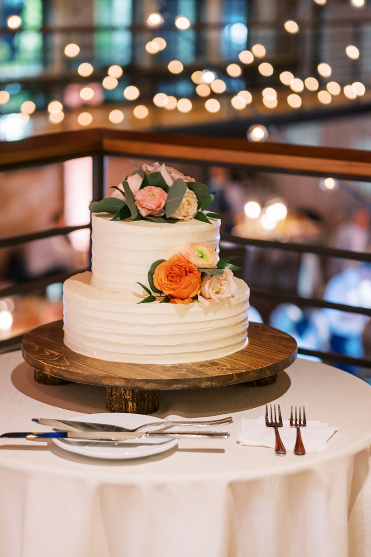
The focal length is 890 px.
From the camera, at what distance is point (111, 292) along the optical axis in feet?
4.91

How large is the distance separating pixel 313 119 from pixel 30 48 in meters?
3.60

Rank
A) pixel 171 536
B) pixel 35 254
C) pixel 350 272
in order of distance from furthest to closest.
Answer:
1. pixel 35 254
2. pixel 350 272
3. pixel 171 536

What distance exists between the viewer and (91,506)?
4.10ft

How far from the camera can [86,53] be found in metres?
10.8

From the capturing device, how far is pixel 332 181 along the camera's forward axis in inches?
354

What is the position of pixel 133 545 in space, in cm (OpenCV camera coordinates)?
(-8, 39, 127)

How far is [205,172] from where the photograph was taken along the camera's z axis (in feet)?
38.5

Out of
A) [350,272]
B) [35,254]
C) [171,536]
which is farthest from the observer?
[35,254]

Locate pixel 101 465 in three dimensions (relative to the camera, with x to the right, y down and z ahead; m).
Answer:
(-0.12, 0.27, 1.28)

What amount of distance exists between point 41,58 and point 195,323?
941 cm

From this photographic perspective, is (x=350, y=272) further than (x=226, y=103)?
No

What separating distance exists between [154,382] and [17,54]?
929 centimetres

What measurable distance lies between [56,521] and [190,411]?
0.34 m

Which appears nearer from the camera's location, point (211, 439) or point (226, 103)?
point (211, 439)

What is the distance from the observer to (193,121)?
10.4 meters

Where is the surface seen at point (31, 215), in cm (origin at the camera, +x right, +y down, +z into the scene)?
(-190, -78, 1086)

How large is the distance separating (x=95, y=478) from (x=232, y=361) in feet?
1.15

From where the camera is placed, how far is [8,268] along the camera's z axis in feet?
32.4

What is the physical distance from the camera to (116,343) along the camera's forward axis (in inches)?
57.1

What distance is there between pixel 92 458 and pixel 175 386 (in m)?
0.17

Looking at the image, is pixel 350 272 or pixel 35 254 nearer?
pixel 350 272

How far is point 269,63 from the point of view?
35.7 ft
